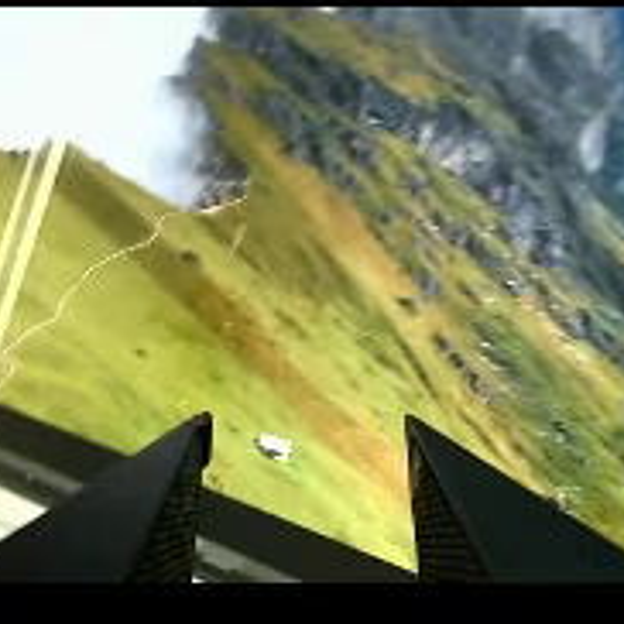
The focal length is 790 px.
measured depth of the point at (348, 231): 639 millimetres
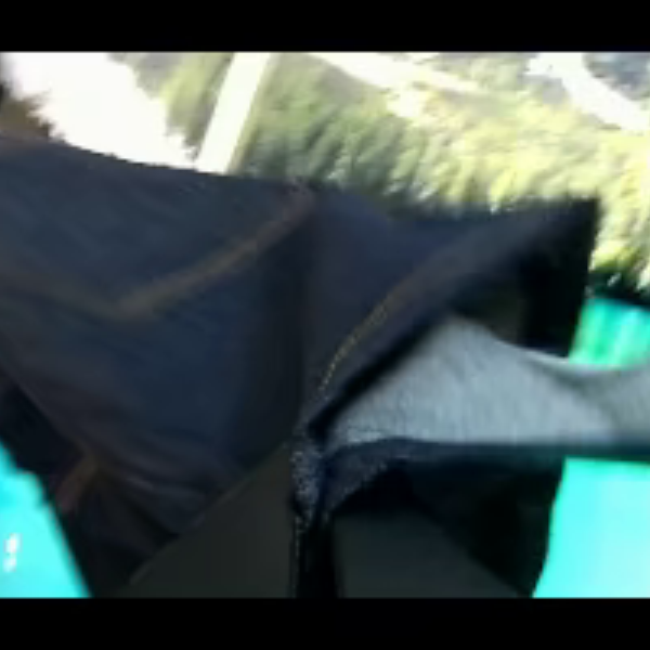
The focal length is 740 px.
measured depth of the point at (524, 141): 409 millimetres
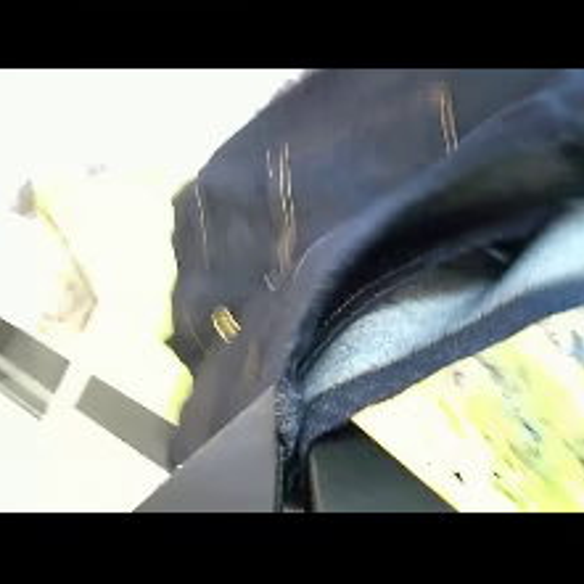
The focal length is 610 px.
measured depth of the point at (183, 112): 640 millimetres
